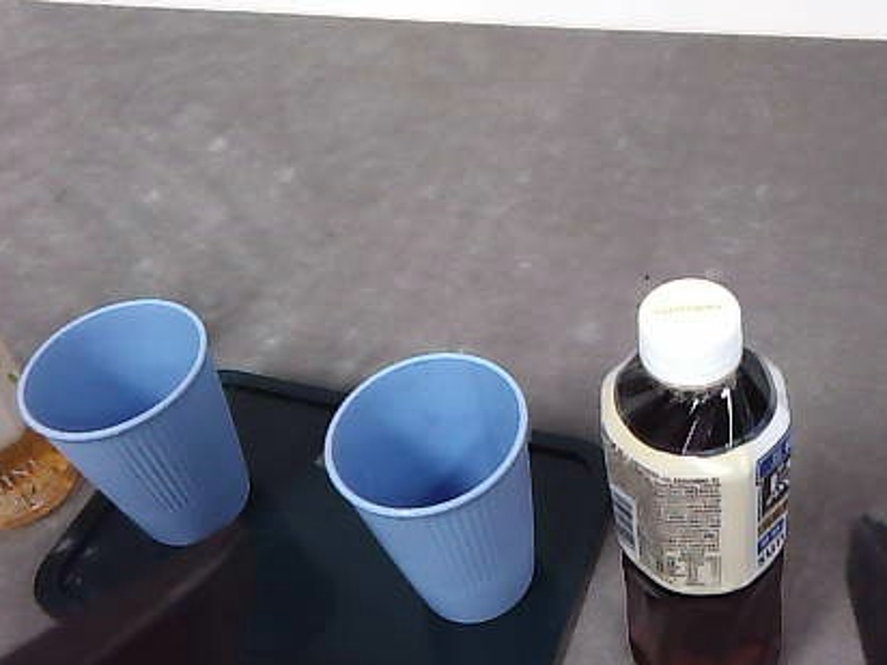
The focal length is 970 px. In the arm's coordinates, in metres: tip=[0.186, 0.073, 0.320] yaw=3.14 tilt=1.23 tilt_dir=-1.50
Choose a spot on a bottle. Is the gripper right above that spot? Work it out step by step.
Bottle: at (696, 409)
Spot straight below the gripper: below the image
Gap right in the image ≈ 0.024 m
Gap up in the image ≈ 0.128 m
Image right, in the arm's axes = (cos(yaw), sin(yaw)) = (cos(3.14), sin(3.14)) = (-1.000, 0.002)
Image up, in the arm's axes = (-sin(yaw), cos(yaw)) = (-0.002, -1.000)
Move = gap right × image right + gap up × image up = 0.024 × (-1.000, 0.002) + 0.128 × (-0.002, -1.000) = (-0.024, -0.128) m
Goal = tip + move = (0.186, 0.073) + (-0.024, -0.128) = (0.162, -0.055) m
Length of the move = √((-0.024)² + (-0.128)²) = 0.130 m
Lined up (within 0.02 m)? 0.130 ≥ 0.02, so no
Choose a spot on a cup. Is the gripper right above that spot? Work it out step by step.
Cup: at (123, 392)
Spot straight below the gripper: below the image
Gap right in the image ≈ -0.248 m
Gap up in the image ≈ 0.263 m
Image right, in the arm's axes = (cos(yaw), sin(yaw)) = (cos(3.14), sin(3.14)) = (-1.000, 0.002)
Image up, in the arm's axes = (-sin(yaw), cos(yaw)) = (-0.002, -1.000)
Move = gap right × image right + gap up × image up = -0.248 × (-1.000, 0.002) + 0.263 × (-0.002, -1.000) = (0.247, -0.263) m
Goal = tip + move = (0.186, 0.073) + (0.247, -0.263) = (0.433, -0.190) m
Length of the move = √(0.247² + (-0.263)²) = 0.361 m
Lined up (within 0.02 m)? 0.361 ≥ 0.02, so no
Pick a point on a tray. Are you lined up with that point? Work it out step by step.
Tray: at (339, 635)
Spot straight below the gripper: below the image
Gap right in the image ≈ -0.147 m
Gap up in the image ≈ 0.167 m
Image right, in the arm's axes = (cos(yaw), sin(yaw)) = (cos(3.14), sin(3.14)) = (-1.000, 0.002)
Image up, in the arm's axes = (-sin(yaw), cos(yaw)) = (-0.002, -1.000)
Move = gap right × image right + gap up × image up = -0.147 × (-1.000, 0.002) + 0.167 × (-0.002, -1.000) = (0.147, -0.167) m
Goal = tip + move = (0.186, 0.073) + (0.147, -0.167) = (0.333, -0.094) m
Length of the move = √(0.147² + (-0.167)²) = 0.222 m
Lined up (within 0.02 m)? 0.222 ≥ 0.02, so no
